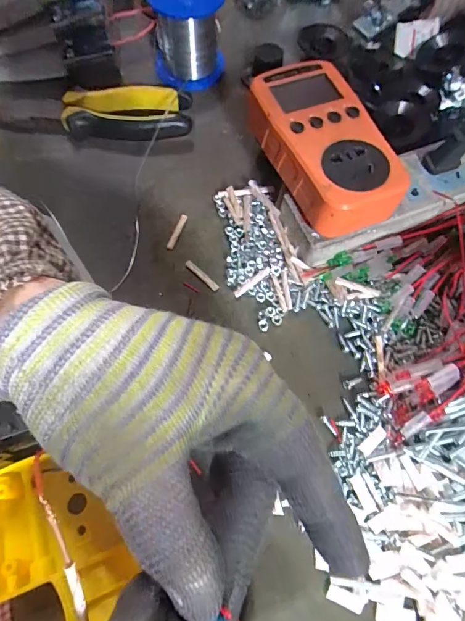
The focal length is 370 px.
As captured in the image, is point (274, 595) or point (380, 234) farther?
point (380, 234)

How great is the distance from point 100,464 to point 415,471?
18.2 cm

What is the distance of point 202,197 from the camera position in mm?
283

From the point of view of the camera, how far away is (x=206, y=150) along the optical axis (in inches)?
11.79

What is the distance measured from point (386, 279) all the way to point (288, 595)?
196 millimetres

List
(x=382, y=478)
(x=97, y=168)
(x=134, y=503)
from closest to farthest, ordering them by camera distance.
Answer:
(x=134, y=503), (x=382, y=478), (x=97, y=168)

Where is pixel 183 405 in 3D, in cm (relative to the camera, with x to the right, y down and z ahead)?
(-1.6, 3.1, 12.0)

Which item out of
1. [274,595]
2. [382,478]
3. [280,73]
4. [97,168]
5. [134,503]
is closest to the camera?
[134,503]

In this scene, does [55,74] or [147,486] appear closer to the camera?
[147,486]

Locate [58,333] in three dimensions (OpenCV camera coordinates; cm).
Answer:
(-5.6, 0.7, 11.7)

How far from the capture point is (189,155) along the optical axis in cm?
29.7

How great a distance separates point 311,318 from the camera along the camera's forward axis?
0.25 meters

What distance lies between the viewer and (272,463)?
0.13m

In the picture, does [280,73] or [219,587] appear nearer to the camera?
[219,587]

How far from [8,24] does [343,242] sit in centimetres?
30.2

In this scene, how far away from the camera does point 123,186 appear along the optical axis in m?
0.29

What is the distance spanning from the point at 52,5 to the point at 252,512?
0.35m

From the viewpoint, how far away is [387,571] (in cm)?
19.2

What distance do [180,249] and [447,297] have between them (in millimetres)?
185

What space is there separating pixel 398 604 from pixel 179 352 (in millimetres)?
187

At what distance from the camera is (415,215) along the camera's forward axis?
0.25 meters

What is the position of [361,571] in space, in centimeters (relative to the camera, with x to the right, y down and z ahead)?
(4.5, 9.2, 12.9)

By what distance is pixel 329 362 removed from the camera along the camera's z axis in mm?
242
